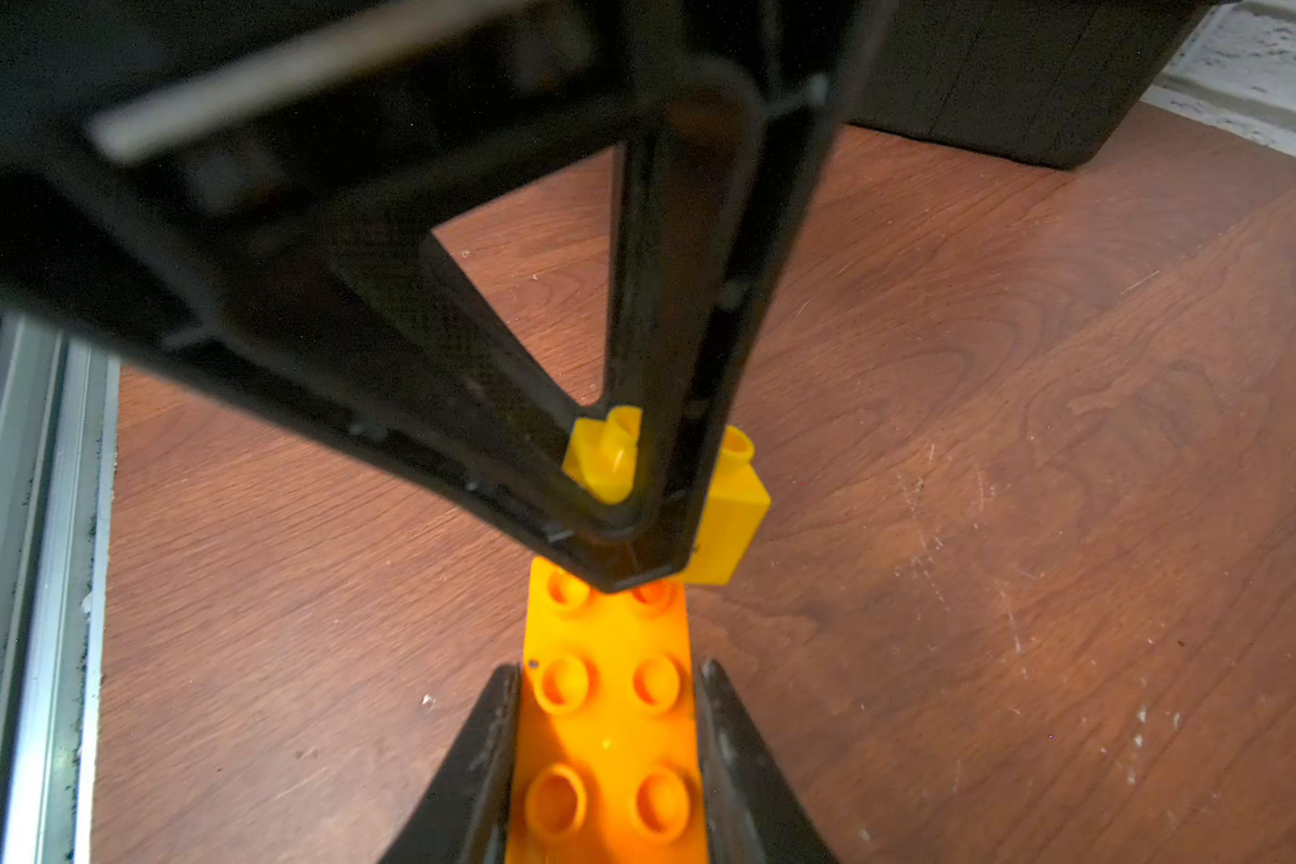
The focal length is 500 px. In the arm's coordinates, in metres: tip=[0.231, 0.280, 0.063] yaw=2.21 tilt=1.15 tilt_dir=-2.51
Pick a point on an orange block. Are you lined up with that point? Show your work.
Orange block: at (604, 769)
Where the gripper would land if lowered straight down: (616, 694)
Gap right in the image ≈ -0.002 m
Gap up in the image ≈ -0.012 m
Image right, in the arm's axes = (cos(yaw), sin(yaw)) = (cos(2.21), sin(2.21)) = (-0.597, 0.803)
Image up, in the arm's axes = (-sin(yaw), cos(yaw)) = (-0.803, -0.597)
Move = gap right × image right + gap up × image up = -0.002 × (-0.597, 0.803) + (-0.012) × (-0.803, -0.597) = (0.011, 0.006) m
New position = tip + move = (0.231, 0.280) + (0.011, 0.006) = (0.242, 0.286) m
Distance to move = √(0.011² + 0.006²) = 0.013 m
Lined up (within 0.02 m)? 0.013 < 0.02, so yes
